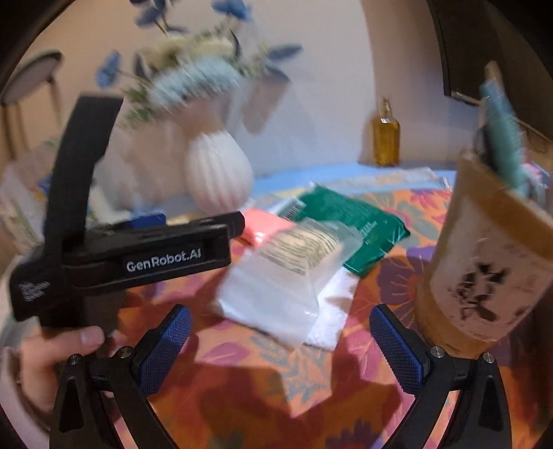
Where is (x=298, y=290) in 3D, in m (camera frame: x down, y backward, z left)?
(0.032, -0.149, -0.014)

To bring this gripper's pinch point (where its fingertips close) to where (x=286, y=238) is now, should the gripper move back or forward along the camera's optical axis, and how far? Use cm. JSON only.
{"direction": "forward", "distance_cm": 4.6}

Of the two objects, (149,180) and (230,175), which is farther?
(149,180)

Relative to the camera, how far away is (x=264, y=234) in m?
0.212

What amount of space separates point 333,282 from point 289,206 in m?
0.117

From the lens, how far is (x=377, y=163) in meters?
0.360

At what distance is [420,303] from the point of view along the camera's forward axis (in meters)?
0.129

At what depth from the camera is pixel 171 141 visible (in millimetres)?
336

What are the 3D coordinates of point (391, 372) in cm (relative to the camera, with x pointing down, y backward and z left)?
(8.6, -11.1, -7.6)

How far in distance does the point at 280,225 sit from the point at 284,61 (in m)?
0.281

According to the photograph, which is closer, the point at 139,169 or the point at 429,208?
the point at 429,208

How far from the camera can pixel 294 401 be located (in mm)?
112

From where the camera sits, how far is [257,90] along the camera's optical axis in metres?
0.287

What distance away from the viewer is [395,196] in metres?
0.254

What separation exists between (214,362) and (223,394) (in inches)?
1.09

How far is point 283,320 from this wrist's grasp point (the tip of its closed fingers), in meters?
0.027

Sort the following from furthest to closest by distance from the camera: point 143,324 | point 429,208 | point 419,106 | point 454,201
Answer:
point 419,106 > point 429,208 > point 143,324 > point 454,201

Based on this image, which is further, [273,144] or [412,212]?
[273,144]

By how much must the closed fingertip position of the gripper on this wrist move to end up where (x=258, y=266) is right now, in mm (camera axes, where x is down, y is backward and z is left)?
(-19, -45, 18)

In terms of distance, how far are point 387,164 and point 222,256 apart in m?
0.370

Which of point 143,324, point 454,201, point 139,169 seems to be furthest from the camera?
point 139,169

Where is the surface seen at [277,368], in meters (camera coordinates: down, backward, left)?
(0.087, -0.133, 0.002)

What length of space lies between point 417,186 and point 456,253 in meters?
0.227

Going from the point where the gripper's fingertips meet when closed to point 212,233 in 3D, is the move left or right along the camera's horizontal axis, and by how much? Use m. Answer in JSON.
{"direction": "left", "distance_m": 0.032}

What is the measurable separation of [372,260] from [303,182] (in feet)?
0.663

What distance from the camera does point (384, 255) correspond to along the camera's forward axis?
0.609 feet

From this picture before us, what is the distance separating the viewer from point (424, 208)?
0.740 feet
